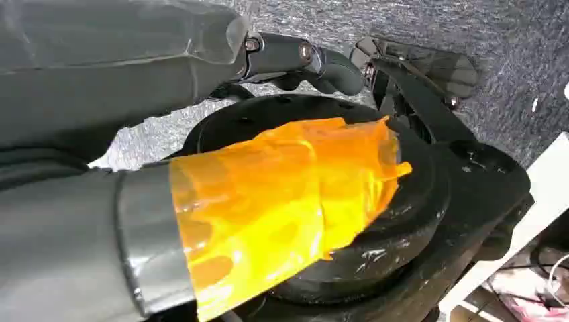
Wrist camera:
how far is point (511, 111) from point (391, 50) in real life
They're about 9.8in apart.
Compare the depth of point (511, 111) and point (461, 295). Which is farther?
Point (461, 295) is more distant.
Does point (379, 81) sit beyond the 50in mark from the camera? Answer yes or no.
No
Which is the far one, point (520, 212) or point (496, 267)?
Point (496, 267), I'd say.
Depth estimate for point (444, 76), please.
Roughly 21.2in from the viewpoint.
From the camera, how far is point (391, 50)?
Maybe 22.1in.
